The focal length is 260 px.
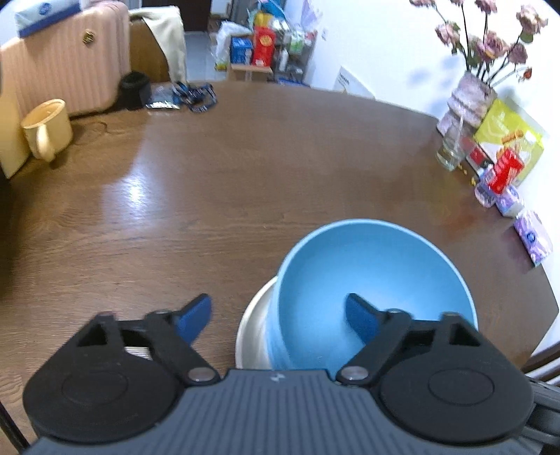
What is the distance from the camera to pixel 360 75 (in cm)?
121.8

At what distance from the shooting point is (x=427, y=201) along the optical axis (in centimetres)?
44.3

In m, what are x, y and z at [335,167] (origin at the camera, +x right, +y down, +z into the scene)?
(0.097, -0.113, 0.433)

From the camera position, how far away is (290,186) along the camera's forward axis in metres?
0.384

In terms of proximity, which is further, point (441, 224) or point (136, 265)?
point (441, 224)

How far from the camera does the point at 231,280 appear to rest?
0.281 metres

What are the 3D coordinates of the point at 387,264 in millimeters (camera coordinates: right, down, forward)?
(86, 24, 194)

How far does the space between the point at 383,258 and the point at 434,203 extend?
1.118 ft

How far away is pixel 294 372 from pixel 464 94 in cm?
85.9

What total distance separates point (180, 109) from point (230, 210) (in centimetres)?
28.5

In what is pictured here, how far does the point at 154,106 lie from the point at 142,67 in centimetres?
27.9

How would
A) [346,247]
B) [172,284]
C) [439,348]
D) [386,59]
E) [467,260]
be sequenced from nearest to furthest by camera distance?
[439,348]
[346,247]
[172,284]
[467,260]
[386,59]

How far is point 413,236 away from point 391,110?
0.653 metres

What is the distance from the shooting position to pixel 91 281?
24.0 centimetres

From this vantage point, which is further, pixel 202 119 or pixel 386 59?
pixel 386 59

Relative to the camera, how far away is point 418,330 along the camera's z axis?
0.084 m

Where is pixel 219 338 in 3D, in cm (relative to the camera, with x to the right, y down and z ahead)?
(-5.9, 10.4, 24.2)

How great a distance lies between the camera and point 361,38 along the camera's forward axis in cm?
112.3

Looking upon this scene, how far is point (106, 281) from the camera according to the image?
0.245m

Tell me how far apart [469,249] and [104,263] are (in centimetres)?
57.9

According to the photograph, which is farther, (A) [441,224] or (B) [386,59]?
(B) [386,59]

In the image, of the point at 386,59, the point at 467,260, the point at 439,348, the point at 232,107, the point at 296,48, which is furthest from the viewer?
the point at 296,48

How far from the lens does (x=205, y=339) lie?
0.782 feet
